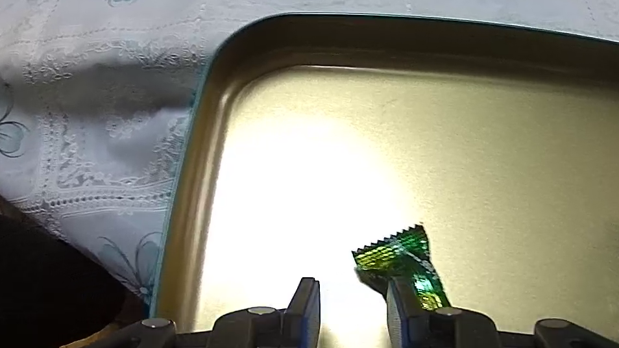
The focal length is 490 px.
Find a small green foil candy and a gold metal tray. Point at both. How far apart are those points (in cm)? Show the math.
Small green foil candy: at (405, 255), depth: about 19.6 cm
Gold metal tray: at (336, 132), depth: about 23.2 cm
Gap across the image: about 6.1 cm
Depth gap = 23.2 - 19.6 = 3.6 cm
Distance = sqrt(gap across the image^2 + depth gap^2) = sqrt(6.1^2 + 3.6^2) = 7.1 cm
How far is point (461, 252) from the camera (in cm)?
20.8
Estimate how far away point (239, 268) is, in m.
0.202
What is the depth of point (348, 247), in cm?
20.8
